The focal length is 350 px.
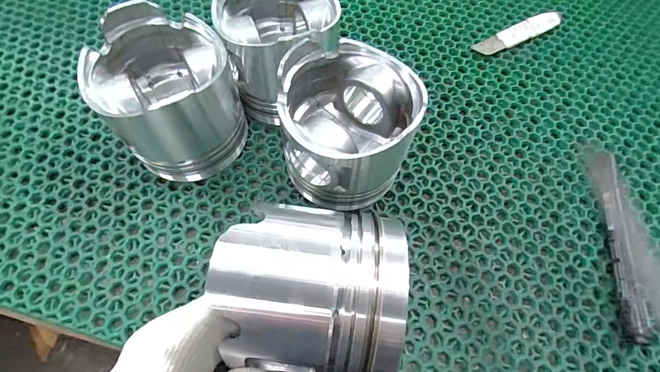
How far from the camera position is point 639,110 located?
32.5 cm

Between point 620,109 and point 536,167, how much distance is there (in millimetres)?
116

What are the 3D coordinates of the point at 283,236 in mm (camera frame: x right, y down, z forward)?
(-23, 25, 170)

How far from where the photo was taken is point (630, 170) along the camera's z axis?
0.296m

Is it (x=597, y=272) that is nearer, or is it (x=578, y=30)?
(x=597, y=272)

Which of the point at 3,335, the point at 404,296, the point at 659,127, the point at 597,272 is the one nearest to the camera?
the point at 404,296

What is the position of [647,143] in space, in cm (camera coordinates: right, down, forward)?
(28.3, -3.8, 30.9)

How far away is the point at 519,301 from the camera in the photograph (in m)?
0.247

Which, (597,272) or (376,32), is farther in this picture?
(376,32)

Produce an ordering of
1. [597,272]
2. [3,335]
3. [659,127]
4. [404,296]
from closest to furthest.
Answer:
1. [404,296]
2. [597,272]
3. [659,127]
4. [3,335]

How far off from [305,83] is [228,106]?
0.189ft

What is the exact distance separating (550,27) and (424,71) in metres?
0.149

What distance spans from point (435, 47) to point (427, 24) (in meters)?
0.034

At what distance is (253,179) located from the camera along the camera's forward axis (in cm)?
28.2

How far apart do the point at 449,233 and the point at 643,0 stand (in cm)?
37.7

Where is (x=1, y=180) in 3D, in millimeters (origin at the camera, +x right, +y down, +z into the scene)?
(-257, -4, 272)

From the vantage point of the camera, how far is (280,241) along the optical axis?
16.7 cm

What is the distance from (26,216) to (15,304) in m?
0.065

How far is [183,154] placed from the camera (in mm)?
267

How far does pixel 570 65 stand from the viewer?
1.141 feet

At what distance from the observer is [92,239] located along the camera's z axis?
255 millimetres

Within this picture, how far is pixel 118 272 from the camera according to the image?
24.6 centimetres

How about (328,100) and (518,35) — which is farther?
(518,35)
